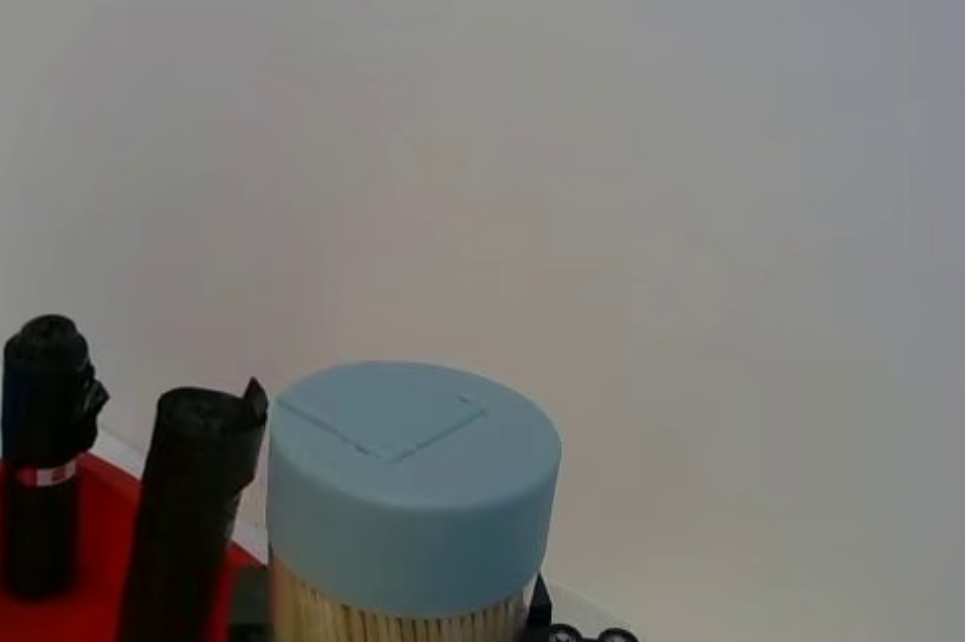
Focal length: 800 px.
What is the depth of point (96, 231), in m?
0.525
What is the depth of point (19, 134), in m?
0.534
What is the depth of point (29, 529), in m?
0.407
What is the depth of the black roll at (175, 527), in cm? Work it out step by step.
Actual size: about 4.3 cm
Edges: (136, 519), (227, 538)
Size in pixels = sqrt((227 - 136)^2 + (538 - 519)^2) = 93 px
Distance from the camera = focal length * actual size / size in pixels = 800 * 4.3 / 93 = 37.0 cm
